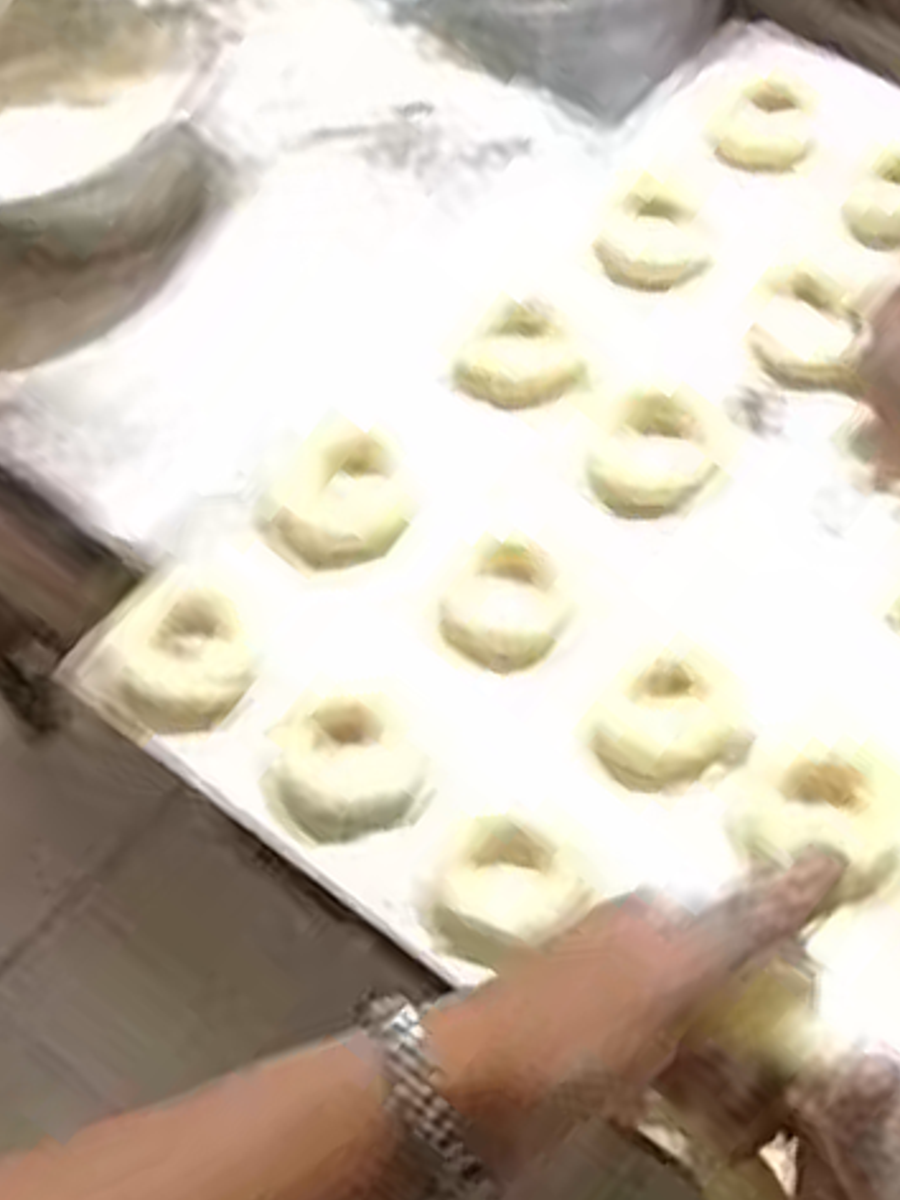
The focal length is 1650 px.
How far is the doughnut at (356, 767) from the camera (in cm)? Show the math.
Endpoints: (262, 771), (428, 769)
Actual size: about 7.8 cm
Size in the image = sqrt((428 - 262)^2 + (771 - 769)^2) = 166 px
Distance from the camera = focal length * actual size / size in the image = 1650 * 7.8 / 166 = 77.5 cm
